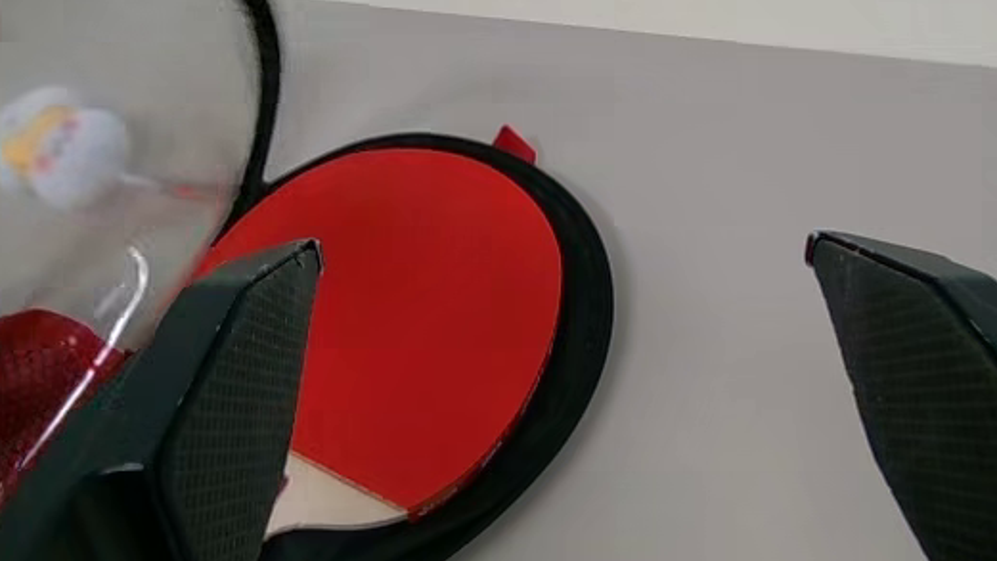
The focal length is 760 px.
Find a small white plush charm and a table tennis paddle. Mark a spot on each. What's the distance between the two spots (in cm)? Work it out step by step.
Small white plush charm: pixel (60, 148), depth: about 35.6 cm
Table tennis paddle: pixel (467, 228), depth: about 31.7 cm
Difference in the image plane: about 19.8 cm
Depth difference = 35.6 - 31.7 = 3.9 cm
Distance = sqrt(difference in the image plane^2 + depth difference^2) = sqrt(19.8^2 + 3.9^2) = 20.2 cm
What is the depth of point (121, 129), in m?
0.375
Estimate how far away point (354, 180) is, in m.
0.339
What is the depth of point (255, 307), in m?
0.078
